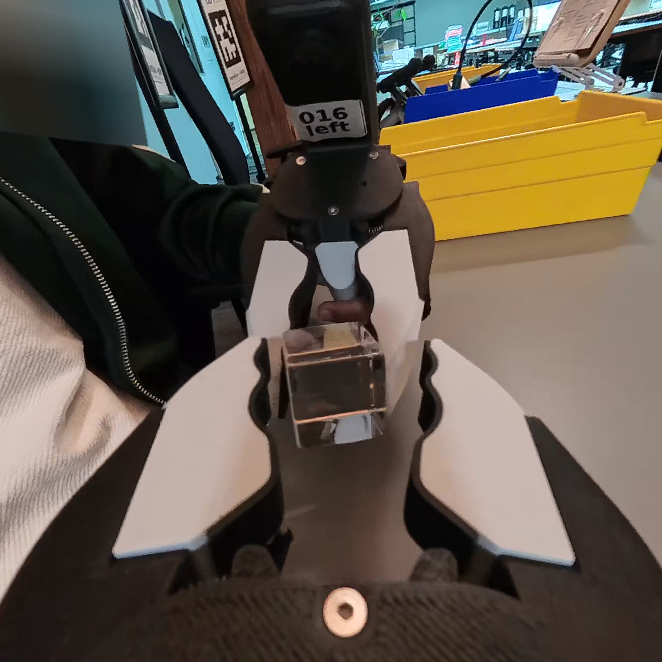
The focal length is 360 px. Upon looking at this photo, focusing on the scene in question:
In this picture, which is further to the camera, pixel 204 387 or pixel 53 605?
pixel 204 387

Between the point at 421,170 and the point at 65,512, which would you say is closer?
the point at 65,512

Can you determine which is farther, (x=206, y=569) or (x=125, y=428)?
(x=125, y=428)

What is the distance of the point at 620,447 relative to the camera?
0.608 feet

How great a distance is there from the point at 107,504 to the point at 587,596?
0.084 metres

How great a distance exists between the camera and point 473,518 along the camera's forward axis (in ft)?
0.208

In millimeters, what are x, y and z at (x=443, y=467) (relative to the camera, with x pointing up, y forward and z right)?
(-30, 74, 24)

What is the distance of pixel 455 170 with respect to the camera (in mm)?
393

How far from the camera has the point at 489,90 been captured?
72.8cm

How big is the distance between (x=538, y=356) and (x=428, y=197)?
23.3 centimetres

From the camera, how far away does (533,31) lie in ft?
15.798

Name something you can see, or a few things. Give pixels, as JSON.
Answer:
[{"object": "clear cube", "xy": [333, 389]}]

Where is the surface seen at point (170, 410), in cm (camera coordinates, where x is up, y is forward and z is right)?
(-2.1, 9.1, -4.0)

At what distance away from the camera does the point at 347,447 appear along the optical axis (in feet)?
0.728

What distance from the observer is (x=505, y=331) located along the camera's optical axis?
286 mm

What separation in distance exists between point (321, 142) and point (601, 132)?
12.50 inches

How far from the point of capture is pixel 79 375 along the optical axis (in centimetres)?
23.6

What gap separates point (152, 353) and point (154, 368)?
0.043 feet
